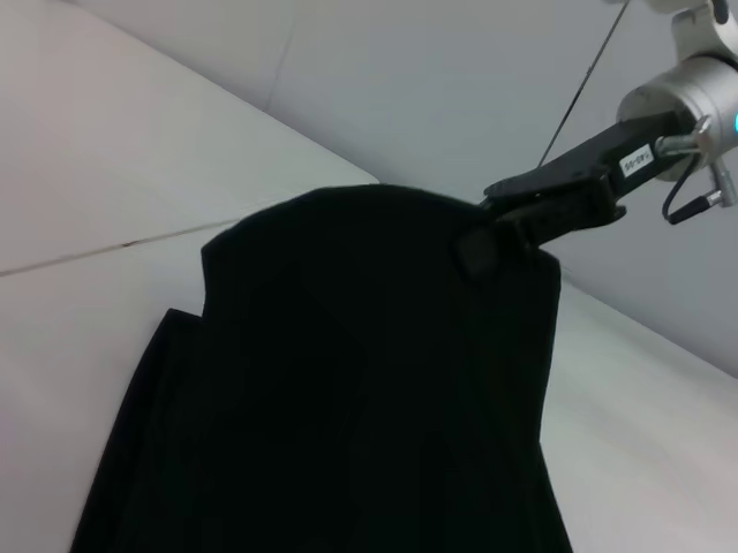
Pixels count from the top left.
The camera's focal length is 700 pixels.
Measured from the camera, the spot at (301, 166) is 0.81 m away.
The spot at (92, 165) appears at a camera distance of 0.59 m.
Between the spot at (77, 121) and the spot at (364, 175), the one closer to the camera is the spot at (77, 121).
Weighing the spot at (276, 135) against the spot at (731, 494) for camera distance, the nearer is the spot at (731, 494).
